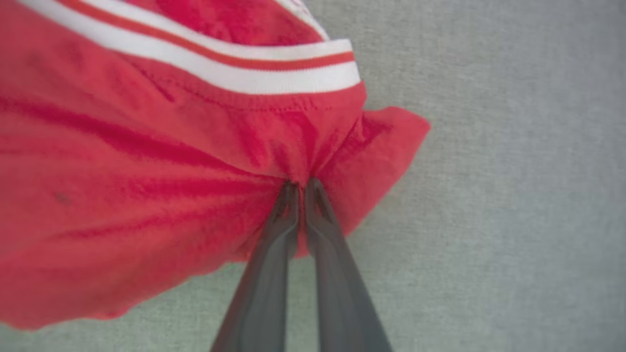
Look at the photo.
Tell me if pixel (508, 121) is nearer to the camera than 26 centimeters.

yes

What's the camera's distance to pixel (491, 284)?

about 13 centimeters

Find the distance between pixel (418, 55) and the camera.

about 12 centimeters

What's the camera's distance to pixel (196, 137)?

about 11 centimeters

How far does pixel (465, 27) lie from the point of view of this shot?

about 12 centimeters

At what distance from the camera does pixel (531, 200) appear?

about 13 centimeters

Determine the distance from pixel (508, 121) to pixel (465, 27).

about 5 centimeters

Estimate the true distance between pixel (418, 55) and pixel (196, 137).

about 11 centimeters

